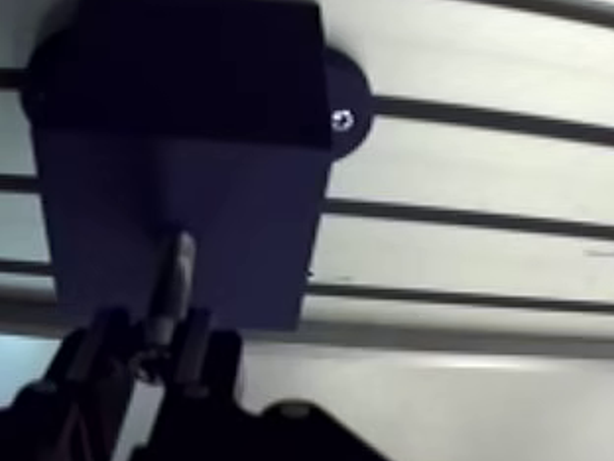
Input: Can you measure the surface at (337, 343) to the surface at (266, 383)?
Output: 4.5 cm
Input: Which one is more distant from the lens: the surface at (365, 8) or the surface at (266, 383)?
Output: the surface at (266, 383)
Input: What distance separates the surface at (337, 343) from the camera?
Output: 34.5 cm
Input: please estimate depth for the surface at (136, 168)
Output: 18.5 cm
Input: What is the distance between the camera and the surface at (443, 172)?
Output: 28.2 cm
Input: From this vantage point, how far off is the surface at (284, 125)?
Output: 18.4 cm
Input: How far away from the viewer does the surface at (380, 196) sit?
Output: 29.0 cm
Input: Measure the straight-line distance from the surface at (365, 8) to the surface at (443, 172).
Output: 7.7 cm
